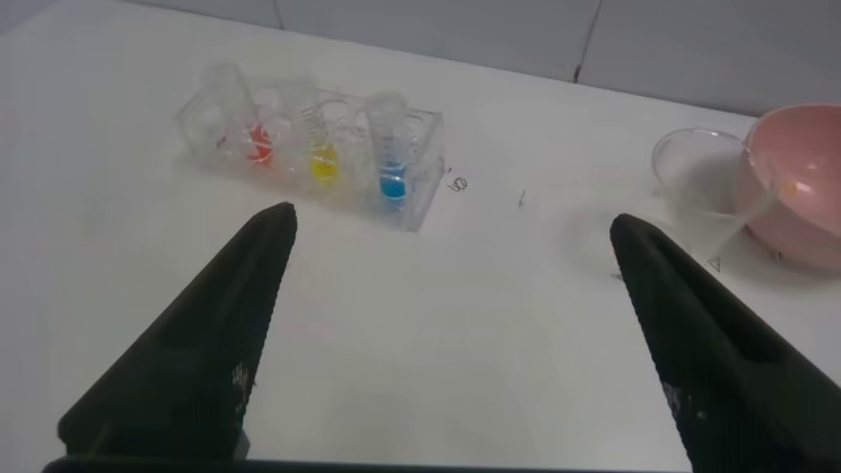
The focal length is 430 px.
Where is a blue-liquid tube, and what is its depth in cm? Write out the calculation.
Position in the image: (386, 109)
Endpoints: (373, 151), (407, 149)
Apparent span = sqrt((407 - 373)^2 + (151 - 149)^2) = 34 px
Physical span: about 2.7 cm
Distance from the camera = focal length * physical span / apparent span = 430 * 2.7 / 34 = 34.1 cm
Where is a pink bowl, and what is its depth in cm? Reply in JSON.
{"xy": [795, 135], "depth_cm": 37.3}
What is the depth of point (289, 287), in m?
0.370
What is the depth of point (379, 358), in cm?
33.2
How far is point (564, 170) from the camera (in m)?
0.428
